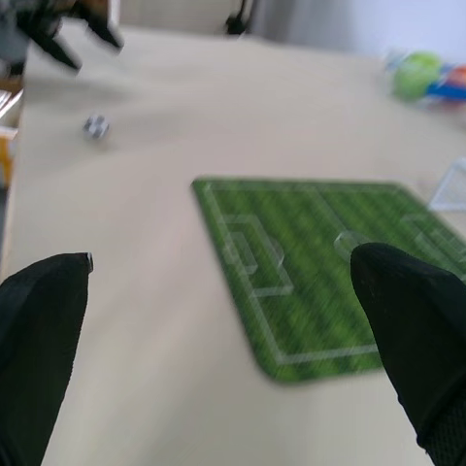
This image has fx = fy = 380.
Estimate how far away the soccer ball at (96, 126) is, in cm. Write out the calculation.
Physical span ≈ 2.4 cm
Opposite edges: (88, 135), (105, 118)
Apparent span = sqrt((105 - 88)^2 + (135 - 118)^2) = 24 px
Distance = focal length * physical span / apparent span = 380 * 2.4 / 24 = 38.0 cm
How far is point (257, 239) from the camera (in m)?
0.297
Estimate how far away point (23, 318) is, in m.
0.065
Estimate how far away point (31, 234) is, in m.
0.264
